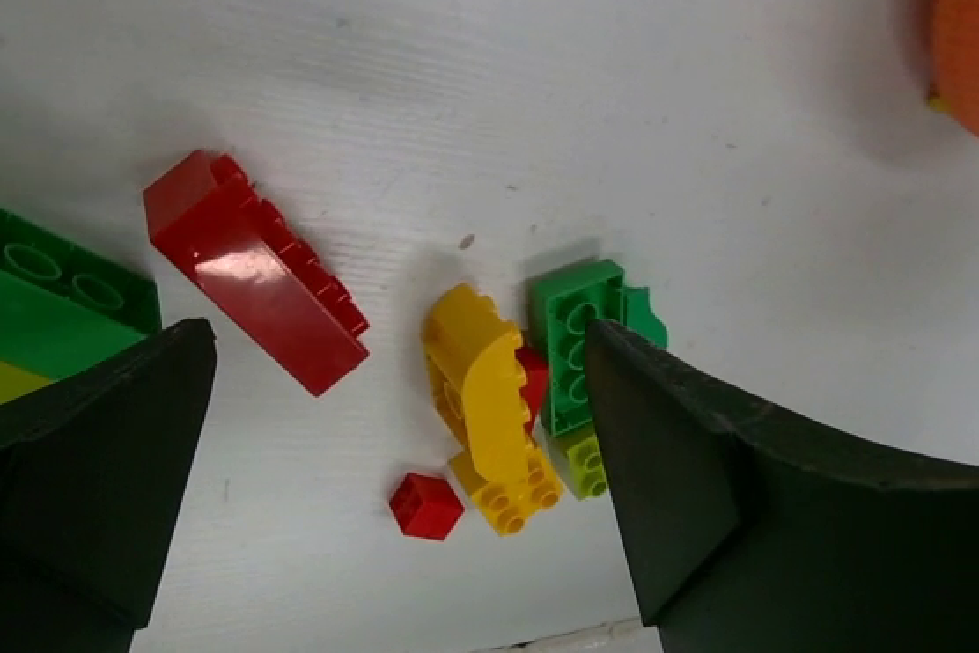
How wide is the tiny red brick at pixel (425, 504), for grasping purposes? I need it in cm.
About 2.5 centimetres, judging by the image.
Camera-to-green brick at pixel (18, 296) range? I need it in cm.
The camera is 14.3 centimetres from the green brick at pixel (18, 296).
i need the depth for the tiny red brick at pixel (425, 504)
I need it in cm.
24.5 centimetres.
